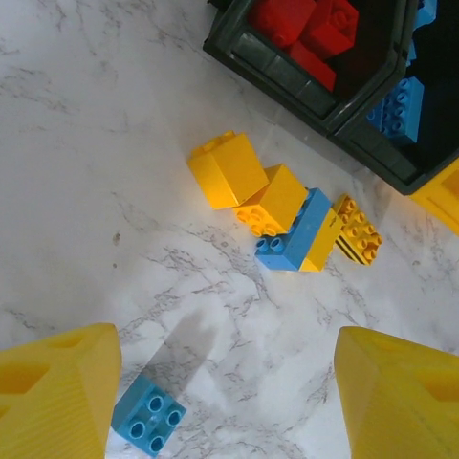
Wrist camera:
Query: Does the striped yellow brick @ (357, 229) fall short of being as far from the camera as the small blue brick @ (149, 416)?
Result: no
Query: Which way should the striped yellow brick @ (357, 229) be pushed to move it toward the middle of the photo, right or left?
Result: left
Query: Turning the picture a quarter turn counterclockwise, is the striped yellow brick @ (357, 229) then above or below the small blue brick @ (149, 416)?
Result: above
